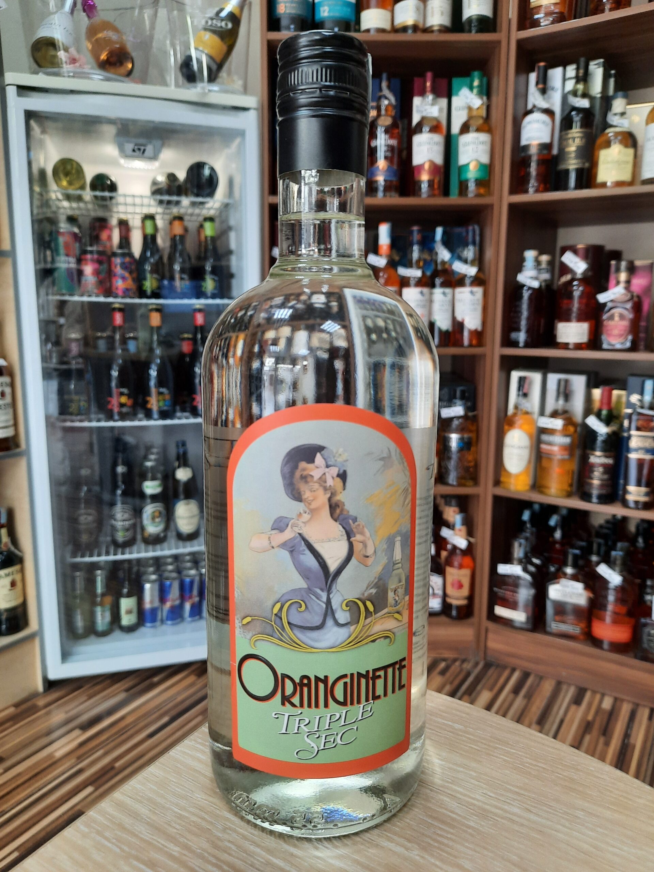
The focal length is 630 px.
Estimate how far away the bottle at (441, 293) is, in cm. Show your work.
Edges: (442, 227), (441, 346)
True span ≈ 31.3 cm
Span in pixels = √((442 - 441)² + (346 - 227)²) = 119 px
Distance = focal length · true span / span in pixels = 630 · 31.3 / 119 = 165.7 cm
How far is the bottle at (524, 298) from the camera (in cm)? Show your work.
Edges: (531, 249), (522, 347)
True span ≈ 24.8 cm
Span in pixels = √((531 - 522)² + (347 - 249)²) = 98 px
Distance = focal length · true span / span in pixels = 630 · 24.8 / 98 = 159.4 cm
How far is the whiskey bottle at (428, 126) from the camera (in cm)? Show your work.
Edges: (430, 71), (425, 197)
True span ≈ 31.2 cm
Span in pixels = √((430 - 425)² + (197 - 71)²) = 126 px
Distance = focal length · true span / span in pixels = 630 · 31.2 / 126 = 156.0 cm
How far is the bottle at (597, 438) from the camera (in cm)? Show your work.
Edges: (603, 386), (597, 503)
True span ≈ 28.5 cm
Span in pixels = √((603 - 597)² + (503 - 386)²) = 117 px
Distance = focal length · true span / span in pixels = 630 · 28.5 / 117 = 153.5 cm
